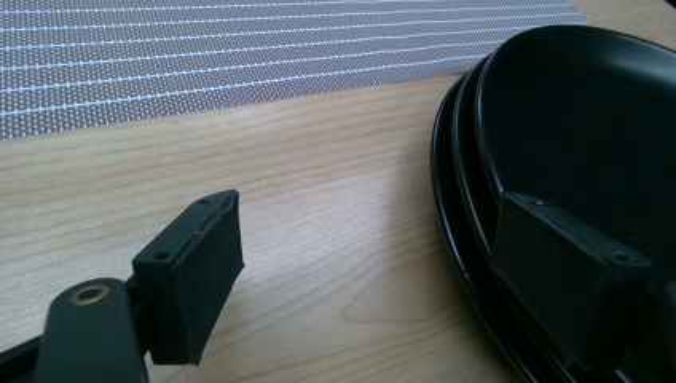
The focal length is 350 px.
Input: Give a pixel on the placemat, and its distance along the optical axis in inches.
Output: 241,55, 7 inches
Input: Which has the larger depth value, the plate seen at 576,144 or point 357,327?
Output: The plate seen at 576,144
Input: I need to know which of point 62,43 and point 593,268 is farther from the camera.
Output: Point 62,43
